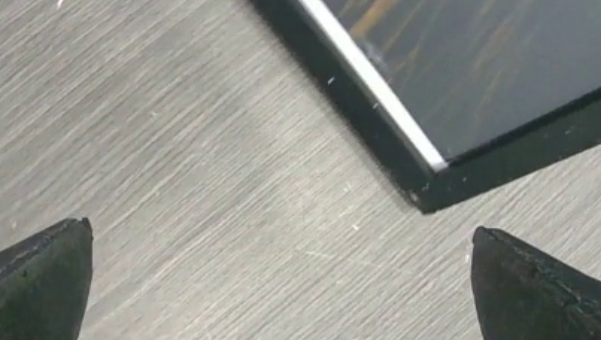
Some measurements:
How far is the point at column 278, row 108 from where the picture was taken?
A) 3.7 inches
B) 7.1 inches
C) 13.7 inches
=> C
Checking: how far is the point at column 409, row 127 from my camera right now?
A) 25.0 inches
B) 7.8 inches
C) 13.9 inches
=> C
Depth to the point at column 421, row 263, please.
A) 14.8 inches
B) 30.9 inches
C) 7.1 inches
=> A
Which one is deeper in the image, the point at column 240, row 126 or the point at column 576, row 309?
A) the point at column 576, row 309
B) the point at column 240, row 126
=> B
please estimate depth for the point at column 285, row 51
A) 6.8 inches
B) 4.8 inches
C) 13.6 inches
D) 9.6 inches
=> C
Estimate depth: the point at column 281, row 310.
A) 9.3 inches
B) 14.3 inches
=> B
